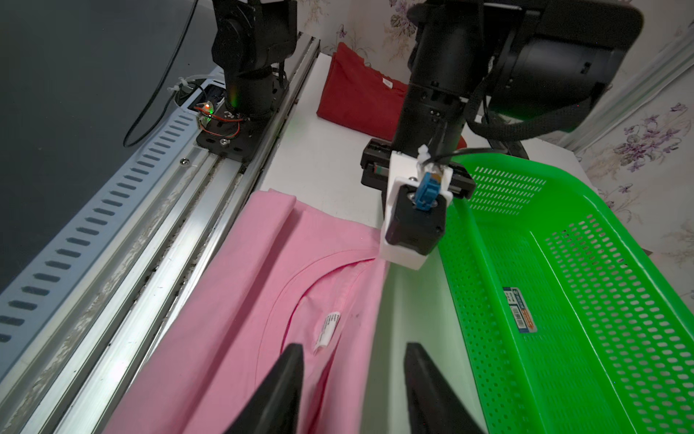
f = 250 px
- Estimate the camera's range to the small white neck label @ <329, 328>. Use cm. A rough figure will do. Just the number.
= 23
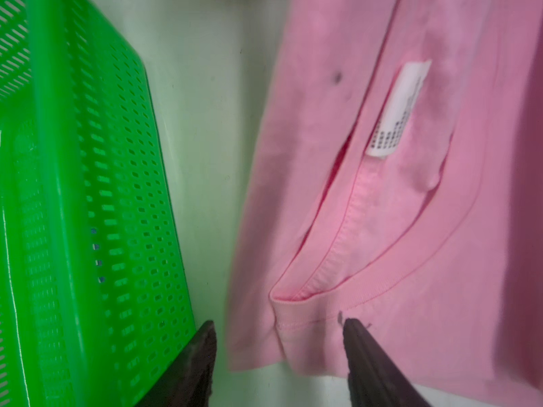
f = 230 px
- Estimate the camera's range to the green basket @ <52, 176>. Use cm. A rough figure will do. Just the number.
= 9
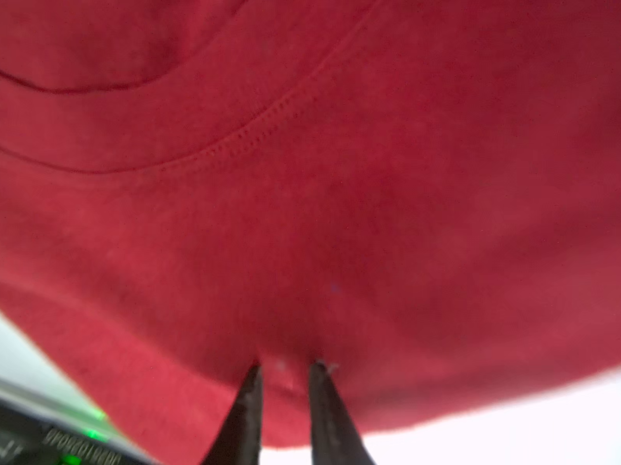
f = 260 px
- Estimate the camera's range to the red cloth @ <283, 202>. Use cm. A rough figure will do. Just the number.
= 8
